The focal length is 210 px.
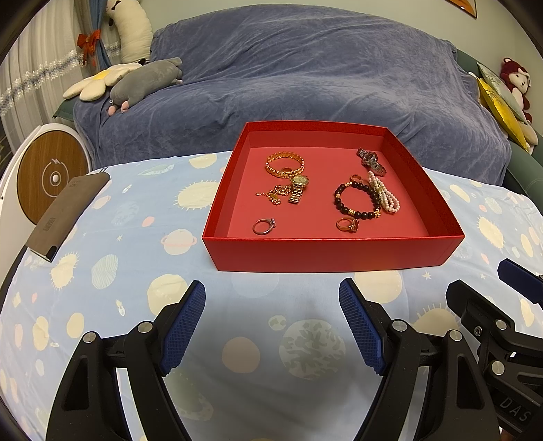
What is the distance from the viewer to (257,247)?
0.161 m

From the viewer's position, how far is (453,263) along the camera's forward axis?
0.175 m

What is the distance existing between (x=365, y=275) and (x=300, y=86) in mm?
716

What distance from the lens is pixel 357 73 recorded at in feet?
2.612

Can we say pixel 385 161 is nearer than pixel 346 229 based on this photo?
No

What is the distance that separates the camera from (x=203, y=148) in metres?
0.766

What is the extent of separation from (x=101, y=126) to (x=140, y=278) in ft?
3.393

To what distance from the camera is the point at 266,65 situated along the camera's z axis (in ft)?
2.793

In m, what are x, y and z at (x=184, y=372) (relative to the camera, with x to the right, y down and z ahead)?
(-0.069, 0.119, 0.127)

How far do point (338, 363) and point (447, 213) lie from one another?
0.181 meters

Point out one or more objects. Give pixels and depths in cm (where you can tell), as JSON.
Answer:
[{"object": "silver ring", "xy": [263, 226]}, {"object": "dark beaded bracelet", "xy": [355, 200]}, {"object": "pale blue planet-print cloth", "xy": [133, 238], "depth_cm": 22.5}, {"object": "gold watch", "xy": [299, 189], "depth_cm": 25.7}, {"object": "gold chain-link bangle", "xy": [284, 163]}, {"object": "shallow red cardboard box", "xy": [327, 251], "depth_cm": 16.2}]

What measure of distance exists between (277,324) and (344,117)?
69.3 cm

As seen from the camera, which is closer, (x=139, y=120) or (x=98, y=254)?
(x=98, y=254)

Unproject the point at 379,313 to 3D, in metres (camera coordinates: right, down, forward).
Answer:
(0.047, 0.040, 0.077)

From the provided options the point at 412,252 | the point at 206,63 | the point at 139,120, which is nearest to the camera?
the point at 412,252

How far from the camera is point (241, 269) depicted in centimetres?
18.7

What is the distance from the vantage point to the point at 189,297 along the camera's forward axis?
8.8cm

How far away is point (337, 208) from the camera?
0.792ft
